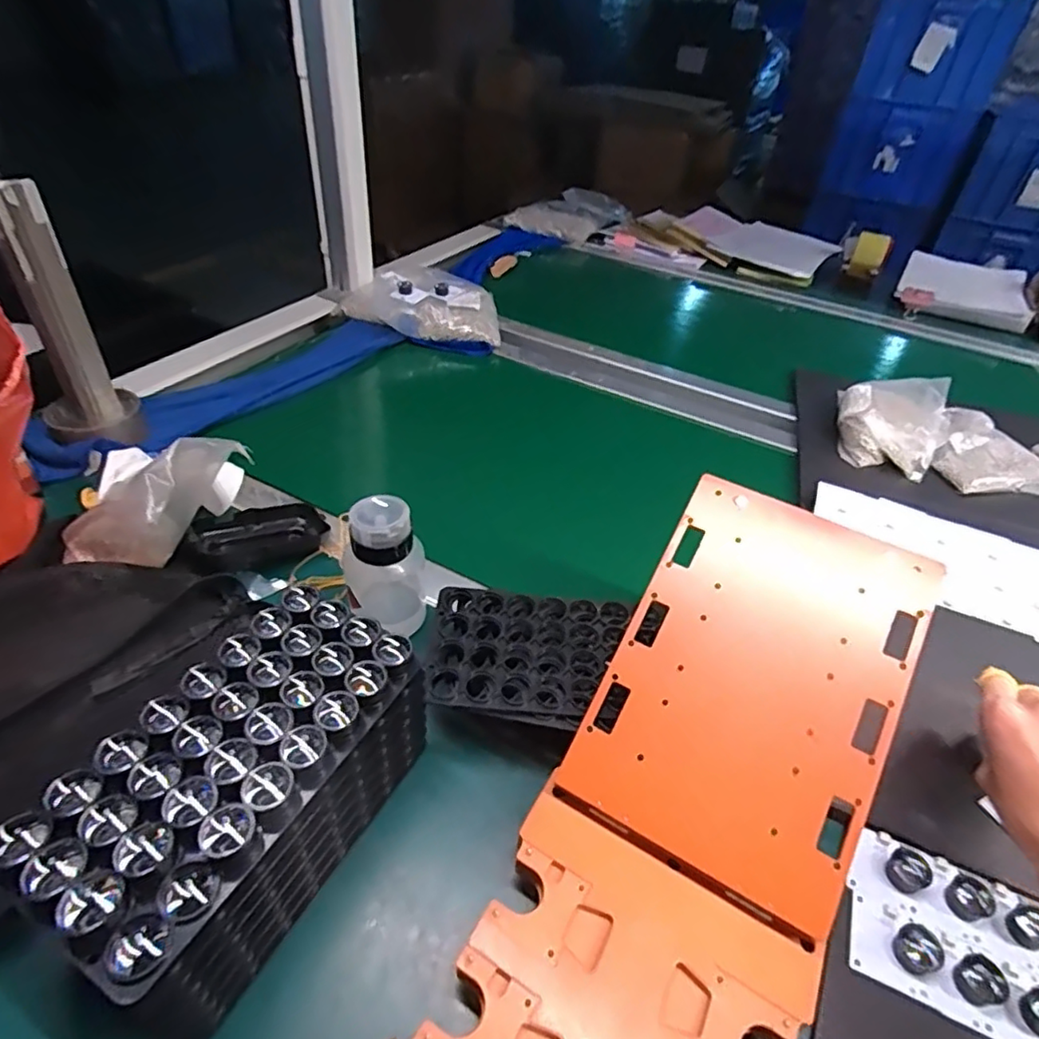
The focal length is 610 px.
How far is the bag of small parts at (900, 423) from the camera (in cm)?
76.9
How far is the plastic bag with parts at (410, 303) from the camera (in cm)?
94.7
